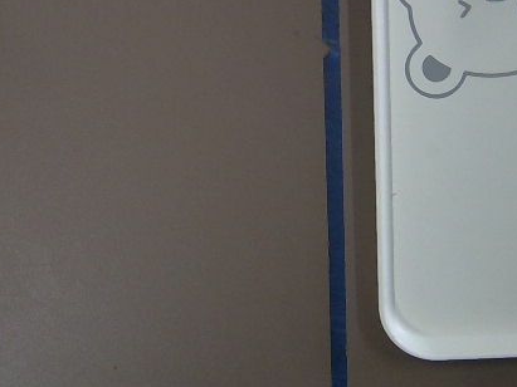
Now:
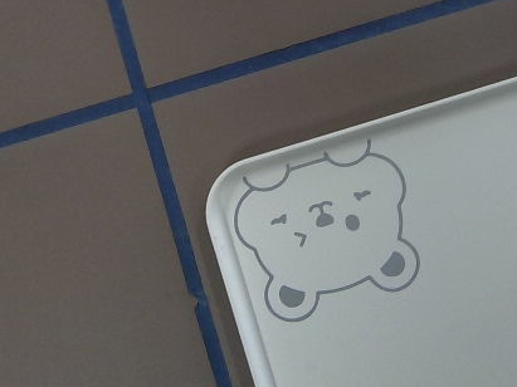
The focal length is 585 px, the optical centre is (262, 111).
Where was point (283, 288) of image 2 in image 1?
[429, 58]
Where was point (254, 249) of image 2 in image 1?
[409, 7]
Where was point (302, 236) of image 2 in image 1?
[466, 7]
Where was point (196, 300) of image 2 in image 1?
[328, 49]
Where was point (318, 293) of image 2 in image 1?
[465, 73]
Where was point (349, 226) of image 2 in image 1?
out of view
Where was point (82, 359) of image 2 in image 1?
[186, 84]
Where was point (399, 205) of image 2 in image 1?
out of view
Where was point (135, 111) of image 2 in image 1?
out of view
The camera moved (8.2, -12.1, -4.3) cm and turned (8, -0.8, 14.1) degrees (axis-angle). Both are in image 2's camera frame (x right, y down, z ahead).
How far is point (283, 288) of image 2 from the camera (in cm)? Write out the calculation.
In image 1: (429, 58)
Lens distortion: small
Without the rotation = (429, 58) rotated by (-8, 0.8, -14.1) degrees = (429, 99)
Disparity in y = 99 - 288 = -189 px
Pixels from centre = 99 - 111 = -12 px
Depth = (focal length × move down - pixels from centre × move ahead) / disparity = (585 × (-12.1) - (-12) × (-4.3)) / (-189) = (-7078.5 - 51.6) / (-189) = -7130.1 / (-189) = 37.7 cm
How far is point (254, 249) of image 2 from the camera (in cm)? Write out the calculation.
In image 1: (409, 7)
Lens distortion: small
Without the rotation = (409, 7) rotated by (-8, 0.8, -14.1) degrees = (395, 56)
Disparity in y = 56 - 249 = -193 px
Pixels from centre = 56 - 111 = -55 px
Depth = (focal length × move down - pixels from centre × move ahead) / disparity = (585 × (-12.1) - (-55) × (-4.3)) / (-193) = (-7078.5 - 236.5) / (-193) = -7315 / (-193) = 37.9 cm
